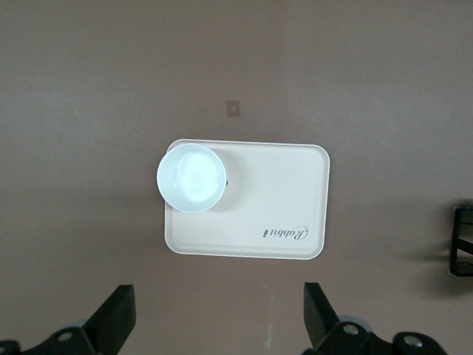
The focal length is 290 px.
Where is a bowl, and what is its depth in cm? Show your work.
Location: (191, 177)
Opposite edges: (157, 178), (226, 178)
Span in the image = 226 − 157 = 69 px
Real span ≈ 11.9 cm
Distance = focal length × real span / span in the image = 290 × 11.9 / 69 = 50.0 cm
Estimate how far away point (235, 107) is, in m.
0.533
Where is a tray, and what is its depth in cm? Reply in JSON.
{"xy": [281, 192], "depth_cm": 54.6}
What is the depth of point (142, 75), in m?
0.529
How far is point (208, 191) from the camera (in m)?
0.531
